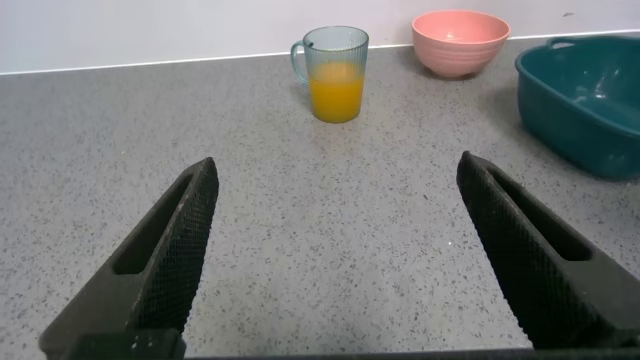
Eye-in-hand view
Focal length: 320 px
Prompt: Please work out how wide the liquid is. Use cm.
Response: about 6.8cm

